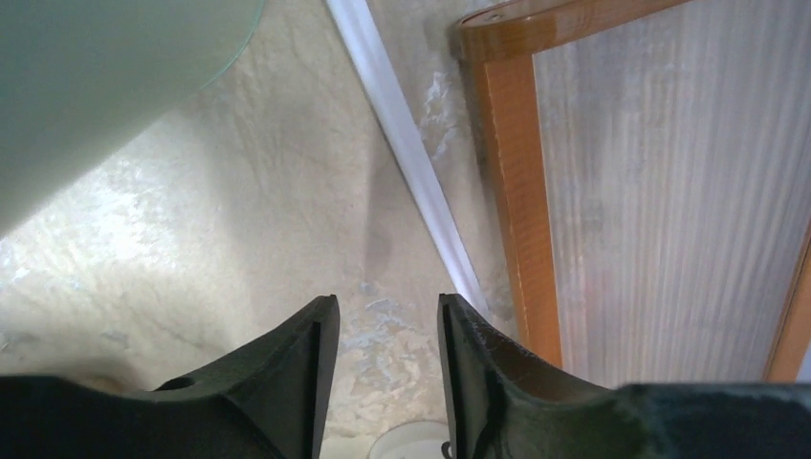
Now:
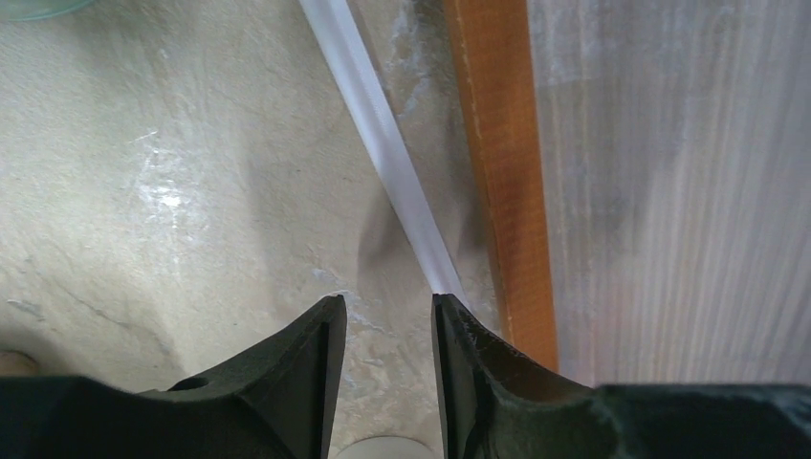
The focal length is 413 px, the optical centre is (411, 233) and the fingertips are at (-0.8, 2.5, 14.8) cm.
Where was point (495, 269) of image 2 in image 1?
[512, 271]
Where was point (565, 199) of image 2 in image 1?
[561, 211]
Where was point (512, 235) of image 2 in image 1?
[526, 244]
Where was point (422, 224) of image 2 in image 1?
[449, 238]
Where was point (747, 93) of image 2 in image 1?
[688, 124]
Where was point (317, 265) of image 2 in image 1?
[364, 279]
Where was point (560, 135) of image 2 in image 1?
[556, 162]
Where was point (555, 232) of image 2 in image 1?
[555, 238]
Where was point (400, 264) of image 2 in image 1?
[431, 273]
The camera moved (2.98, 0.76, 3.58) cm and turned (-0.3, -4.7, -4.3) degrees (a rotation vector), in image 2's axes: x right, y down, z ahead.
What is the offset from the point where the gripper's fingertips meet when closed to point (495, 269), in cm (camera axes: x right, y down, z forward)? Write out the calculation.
In image 1: (512, 271)
Lens distortion: small
Without the rotation = (512, 271) rotated by (0.3, 4.7, 4.3) degrees = (545, 279)
Parallax in x = 545 − 495 = 50 px
Pixels from centre = 545 − 411 = 134 px
Depth = (focal length × move right − pixels from centre × move ahead) ÷ parallax = (413 × 2.98 − 134 × 3.58) ÷ 50 = (1230.74 − 479.72) ÷ 50 = 751.02 ÷ 50 = 15.0 cm
Right of the camera = (x − centre x) × depth ÷ focal length = (495 − 411) × 15.0 ÷ 413 = 3.1 cm
Down from the camera = (y − centre y) × depth ÷ focal length = (269 − 233) × 15.0 ÷ 413 = 1.3 cm
From the fingertips = (right, down, depth) − fingertips = (3.1, 1.3, 15.0) − (-0.8, 2.5, 14.8) = (3.9, -1.2, 0.2) cm
Between the fingers? maybe
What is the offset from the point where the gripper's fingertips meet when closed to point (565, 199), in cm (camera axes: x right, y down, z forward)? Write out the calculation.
In image 1: (561, 211)
Lens distortion: small
Without the rotation = (561, 211) rotated by (0.3, 4.7, 4.3) degrees = (602, 221)
Parallax in x = 602 − 565 = 37 px
Pixels from centre = 602 − 411 = 191 px
Depth = (focal length × move right − pixels from centre × move ahead) ÷ parallax = (413 × 2.98 − 191 × 3.58) ÷ 37 = (1230.74 − 683.78) ÷ 37 = 546.96 ÷ 37 = 14.8 cm
Right of the camera = (x − centre x) × depth ÷ focal length = (565 − 411) × 14.8 ÷ 413 = 5.5 cm
Down from the camera = (y − centre y) × depth ÷ focal length = (199 − 233) × 14.8 ÷ 413 = -1.2 cm
From the fingertips = (right, down, depth) − fingertips = (5.5, -1.2, 14.8) − (-0.8, 2.5, 14.8) = (6.3, -3.7, 0.0) cm
Between the fingers? no
